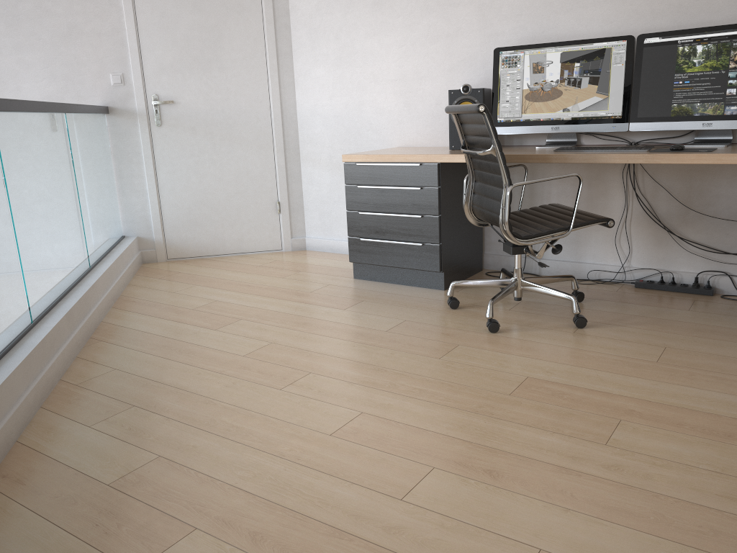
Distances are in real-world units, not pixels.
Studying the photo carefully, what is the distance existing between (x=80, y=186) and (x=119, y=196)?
956 mm

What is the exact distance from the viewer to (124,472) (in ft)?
6.10

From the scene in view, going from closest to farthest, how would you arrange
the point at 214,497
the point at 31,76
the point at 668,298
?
the point at 214,497, the point at 668,298, the point at 31,76

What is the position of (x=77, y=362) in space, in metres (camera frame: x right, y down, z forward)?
(-1.25, 0.37, 2.74)

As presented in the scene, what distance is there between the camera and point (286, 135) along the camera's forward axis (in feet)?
15.0

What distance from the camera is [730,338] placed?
2649mm

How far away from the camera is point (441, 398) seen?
2234 mm

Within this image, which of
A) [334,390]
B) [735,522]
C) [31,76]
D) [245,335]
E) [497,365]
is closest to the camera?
[735,522]

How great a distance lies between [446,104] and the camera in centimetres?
388

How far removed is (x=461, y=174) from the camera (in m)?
3.57

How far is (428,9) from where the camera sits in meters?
3.80

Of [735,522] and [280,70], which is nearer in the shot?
[735,522]

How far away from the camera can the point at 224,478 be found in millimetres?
1805

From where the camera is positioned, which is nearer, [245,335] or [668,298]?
[245,335]

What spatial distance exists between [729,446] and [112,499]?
174 centimetres

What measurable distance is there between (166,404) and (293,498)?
2.66 ft

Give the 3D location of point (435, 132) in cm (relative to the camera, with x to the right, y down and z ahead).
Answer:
(42, -89, 396)

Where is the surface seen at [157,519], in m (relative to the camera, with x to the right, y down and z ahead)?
(-0.54, 0.62, 1.63)

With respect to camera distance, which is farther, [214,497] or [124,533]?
[214,497]

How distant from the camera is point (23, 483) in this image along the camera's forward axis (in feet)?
6.00

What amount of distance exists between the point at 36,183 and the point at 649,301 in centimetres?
294

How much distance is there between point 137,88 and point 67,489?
322 cm

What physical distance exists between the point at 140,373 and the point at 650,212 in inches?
103
